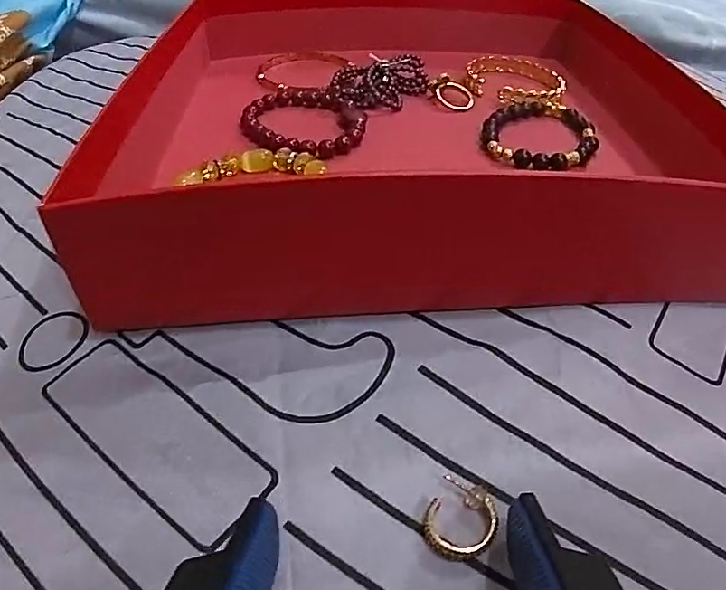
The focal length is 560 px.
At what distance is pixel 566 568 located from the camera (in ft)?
0.267

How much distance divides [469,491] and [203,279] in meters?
0.090

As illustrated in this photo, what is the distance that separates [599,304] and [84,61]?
1.270 feet

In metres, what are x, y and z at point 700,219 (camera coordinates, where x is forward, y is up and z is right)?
(0.143, 0.025, 0.100)

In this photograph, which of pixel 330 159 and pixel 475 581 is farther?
pixel 330 159

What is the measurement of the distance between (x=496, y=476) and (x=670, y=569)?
0.052 meters

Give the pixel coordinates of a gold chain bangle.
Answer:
(520, 78)

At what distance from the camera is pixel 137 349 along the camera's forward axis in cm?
15.8

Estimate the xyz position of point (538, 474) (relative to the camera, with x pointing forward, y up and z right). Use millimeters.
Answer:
(130, -45, 44)

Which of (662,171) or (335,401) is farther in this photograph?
(662,171)

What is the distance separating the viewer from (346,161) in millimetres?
232

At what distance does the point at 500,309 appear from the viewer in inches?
6.61

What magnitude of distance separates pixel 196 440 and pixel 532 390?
3.63 inches

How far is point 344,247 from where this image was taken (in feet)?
0.477

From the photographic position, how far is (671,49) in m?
0.444

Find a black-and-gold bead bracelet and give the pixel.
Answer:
(538,137)

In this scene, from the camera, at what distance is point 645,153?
248mm

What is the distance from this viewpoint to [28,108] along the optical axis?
0.305m

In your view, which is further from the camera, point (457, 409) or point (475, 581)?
point (457, 409)
